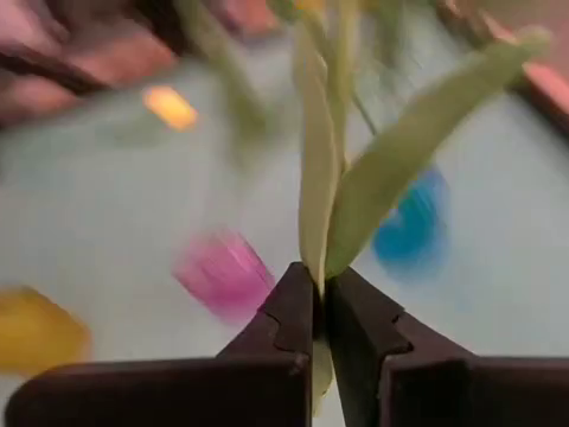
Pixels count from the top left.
Operator: From the camera's viewpoint, is pixel (x=504, y=197) closer in than pixel (x=516, y=319)?
Robot: no
Operator: What's the camera depth reading for pixel (x=142, y=109)?
Robot: 22.8 inches
Operator: What's the depth of pixel (x=138, y=193) in this frame?
Robot: 18.9 inches
Operator: Estimate depth: pixel (x=223, y=20).
Robot: 25.7 inches
Operator: how far pixel (x=138, y=193) from pixel (x=142, y=109)
Robot: 6.6 inches
Operator: Do you think pixel (x=465, y=158) or pixel (x=221, y=172) is closer to the camera?
Robot: pixel (x=465, y=158)
